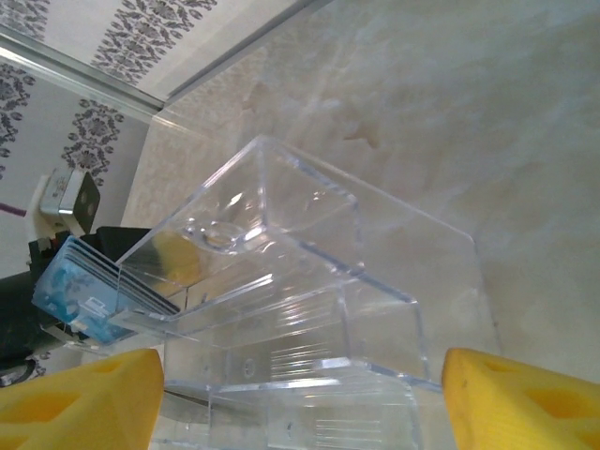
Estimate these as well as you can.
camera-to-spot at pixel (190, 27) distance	0.413m
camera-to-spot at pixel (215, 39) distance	0.425m
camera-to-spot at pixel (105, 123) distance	0.627m
